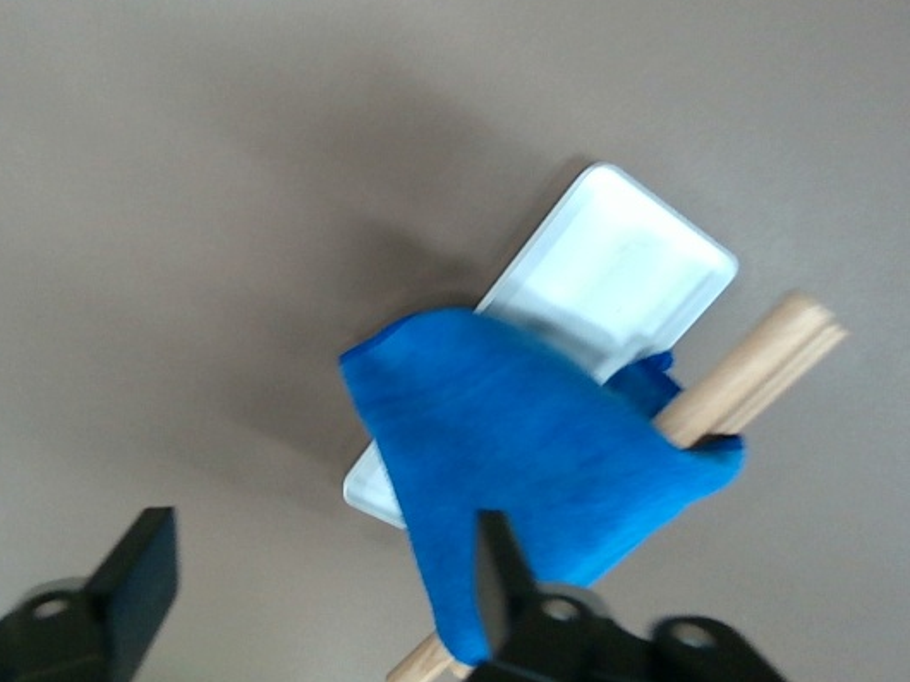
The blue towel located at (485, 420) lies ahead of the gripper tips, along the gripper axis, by 14.2 cm.
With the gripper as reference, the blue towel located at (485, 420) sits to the right.
